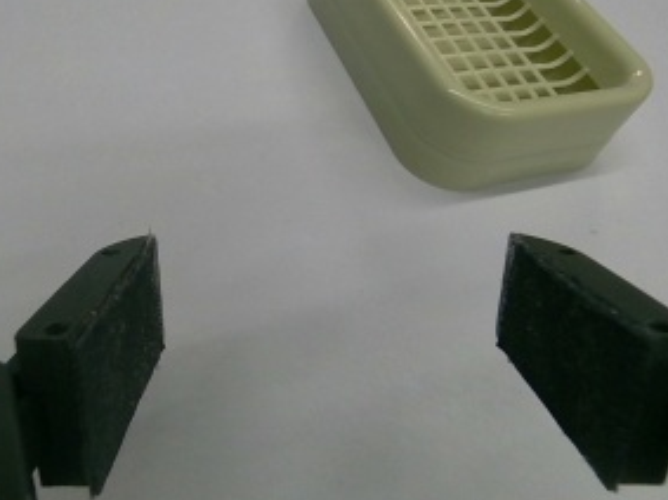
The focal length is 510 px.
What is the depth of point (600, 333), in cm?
7.3
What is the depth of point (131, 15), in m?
0.199
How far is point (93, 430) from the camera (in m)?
0.069
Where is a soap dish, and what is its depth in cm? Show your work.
Pixel: (501, 81)
Edge pixels: (350, 71), (647, 71)
Apparent span = 647 - 350 = 297 px
True span ≈ 9.9 cm
Depth = focal length · true span / apparent span = 510 · 9.9 / 297 = 17.0 cm
